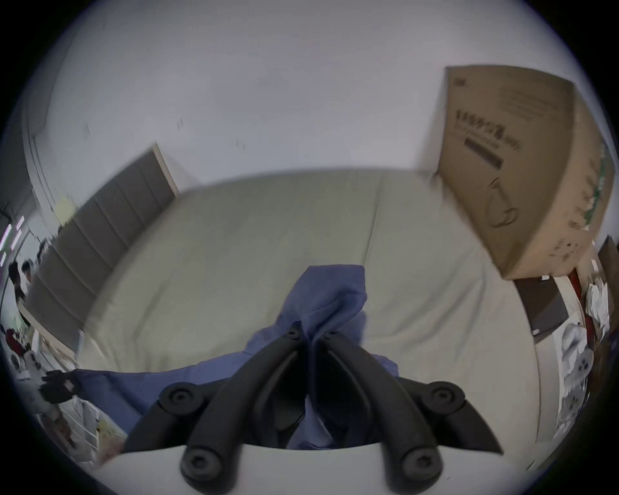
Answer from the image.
[INFO] depth at pixel (394, 189): 589 mm
[INFO] depth at pixel (309, 261): 416 mm
[INFO] depth at pixel (221, 345): 299 mm
[INFO] depth at pixel (203, 293): 391 mm
[INFO] depth at pixel (206, 317): 346 mm
[INFO] depth at pixel (374, 102): 543 mm
[INFO] dist pixel (267, 185) to pixel (221, 345): 634 mm
